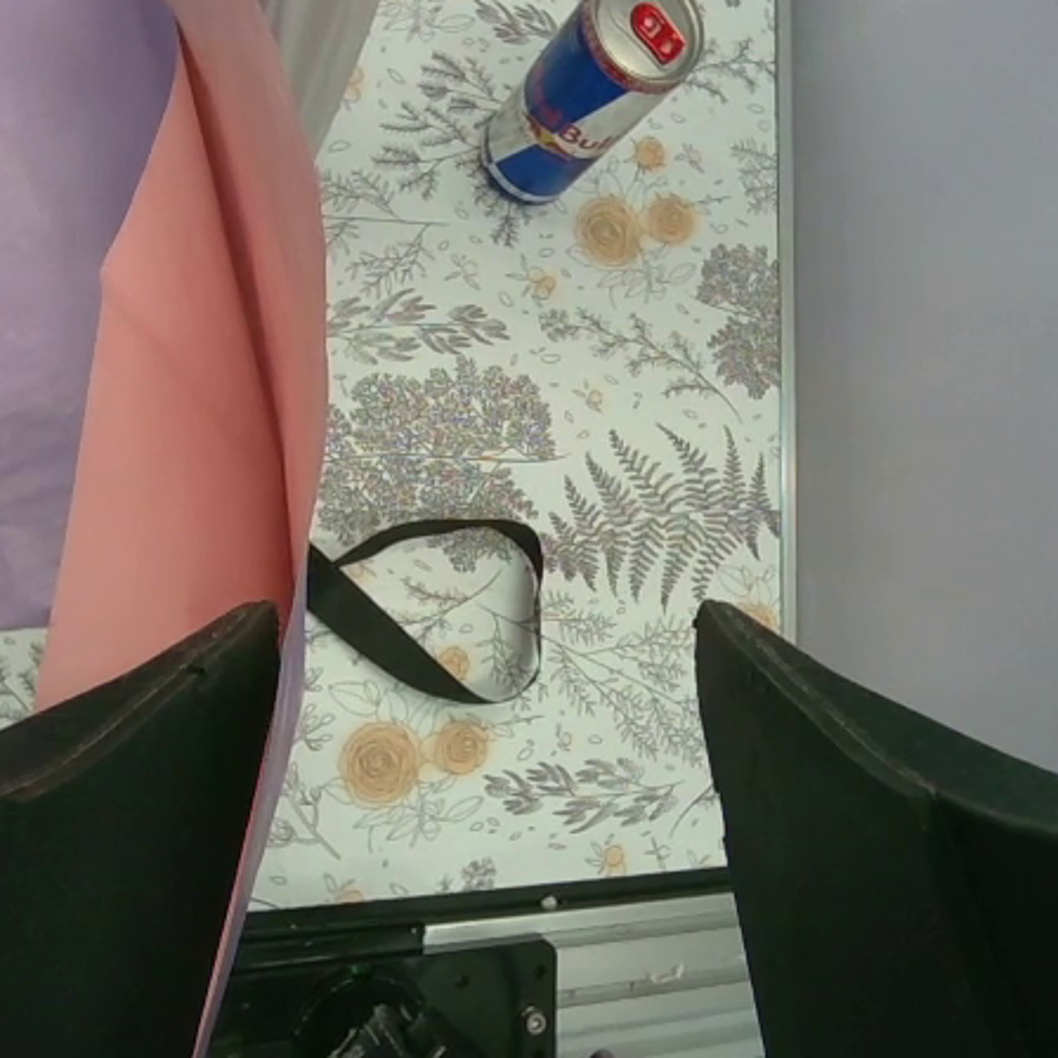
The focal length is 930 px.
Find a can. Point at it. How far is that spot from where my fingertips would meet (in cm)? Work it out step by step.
Where the fingertips would meet: at (483, 623), depth: about 14.9 cm
Can: at (619, 55), depth: about 36.4 cm
Ahead = object depth - fingertip depth = 36.4 - 14.9 = 21.5 cm
Right of the fingertips: about 5.2 cm
Down from the fingertips: about -19.6 cm
Total distance = sqrt(ahead^2 + right^2 + down^2) = sqrt(21.5^2 + 5.2^2 + (-19.6)^2) = 29.6 cm
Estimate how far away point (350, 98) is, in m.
0.462
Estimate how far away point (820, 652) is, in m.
0.545
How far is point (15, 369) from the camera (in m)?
0.398
